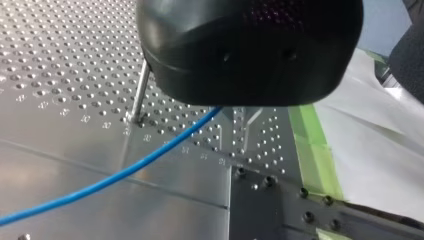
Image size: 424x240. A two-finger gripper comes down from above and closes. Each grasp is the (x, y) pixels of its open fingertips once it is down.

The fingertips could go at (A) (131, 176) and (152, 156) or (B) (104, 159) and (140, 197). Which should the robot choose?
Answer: B

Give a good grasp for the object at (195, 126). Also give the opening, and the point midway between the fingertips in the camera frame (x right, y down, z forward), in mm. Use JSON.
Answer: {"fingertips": [[115, 164], [134, 189]], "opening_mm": 29, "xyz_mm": [-76, 40, 255]}

